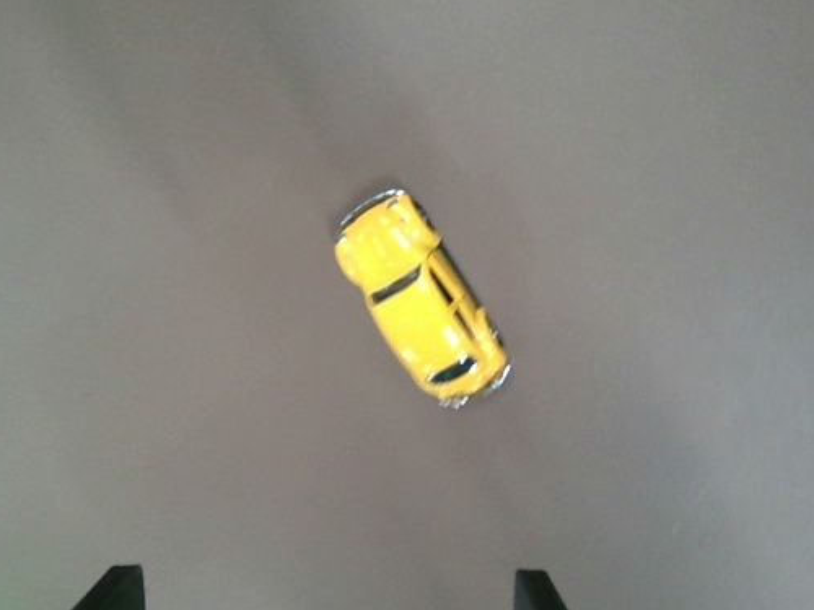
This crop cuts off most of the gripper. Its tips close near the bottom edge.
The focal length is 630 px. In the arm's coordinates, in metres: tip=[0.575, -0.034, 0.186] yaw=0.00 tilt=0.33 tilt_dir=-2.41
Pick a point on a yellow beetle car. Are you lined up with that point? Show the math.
Yellow beetle car: at (443, 335)
Where the gripper would land: (429, 375)
Gap right in the image ≈ 0.006 m
Gap up in the image ≈ 0.020 m
Image right, in the arm's axes = (cos(yaw), sin(yaw)) = (cos(0.00), sin(0.00)) = (1.000, 0.000)
Image up, in the arm's axes = (-sin(yaw), cos(yaw)) = (0.000, 1.000)
Move = gap right · image right + gap up · image up = 0.006 · (1.000, 0.000) + 0.020 · (0.000, 1.000) = (0.006, 0.020) m
Target = tip + move = (0.575, -0.034) + (0.006, 0.020) = (0.581, -0.014) m
Distance to move = √(0.006² + 0.020²) = 0.021 m
Lined up (within 0.02 m)? 0.021 ≥ 0.02, so no
